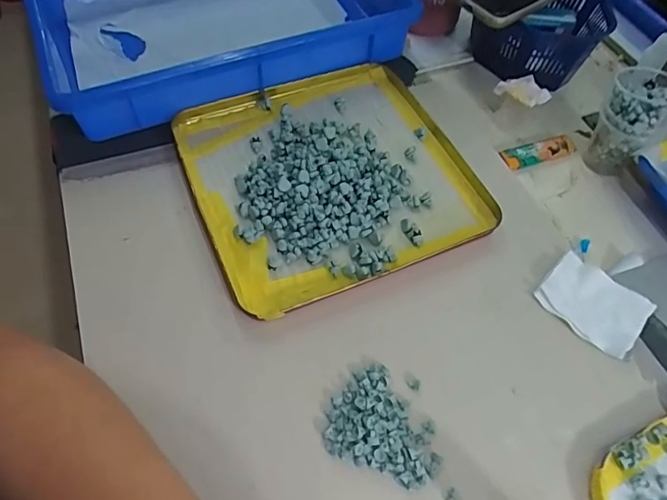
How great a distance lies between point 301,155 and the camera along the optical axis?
1.475 feet

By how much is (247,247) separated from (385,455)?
19.4 cm

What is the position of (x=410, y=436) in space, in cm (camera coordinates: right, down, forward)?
(5.2, 12.6, 33.3)

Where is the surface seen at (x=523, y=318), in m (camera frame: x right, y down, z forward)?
(0.149, 0.054, 0.388)

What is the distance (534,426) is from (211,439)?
0.735 ft

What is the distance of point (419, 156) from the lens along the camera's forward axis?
47.5cm

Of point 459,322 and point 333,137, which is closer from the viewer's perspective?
point 459,322

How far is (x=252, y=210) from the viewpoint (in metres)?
0.424

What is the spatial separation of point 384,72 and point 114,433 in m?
0.432

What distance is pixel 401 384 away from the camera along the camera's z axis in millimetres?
358

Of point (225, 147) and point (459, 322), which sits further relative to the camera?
point (225, 147)

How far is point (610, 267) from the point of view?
42.7 cm

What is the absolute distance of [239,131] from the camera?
48.7 cm

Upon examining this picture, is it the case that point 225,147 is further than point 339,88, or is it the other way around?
point 339,88

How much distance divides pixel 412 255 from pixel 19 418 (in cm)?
29.0

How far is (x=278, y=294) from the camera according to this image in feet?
1.284

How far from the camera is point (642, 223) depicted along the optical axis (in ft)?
1.499

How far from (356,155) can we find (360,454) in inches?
10.36

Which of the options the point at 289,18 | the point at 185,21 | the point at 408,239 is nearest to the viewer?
the point at 408,239

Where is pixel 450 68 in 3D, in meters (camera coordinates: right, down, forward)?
(0.138, -0.215, 0.584)

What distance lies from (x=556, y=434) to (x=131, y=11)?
654 mm

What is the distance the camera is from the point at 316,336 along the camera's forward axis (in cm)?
37.7

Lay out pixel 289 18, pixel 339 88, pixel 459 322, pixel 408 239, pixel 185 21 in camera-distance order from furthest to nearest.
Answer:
1. pixel 289 18
2. pixel 185 21
3. pixel 339 88
4. pixel 408 239
5. pixel 459 322
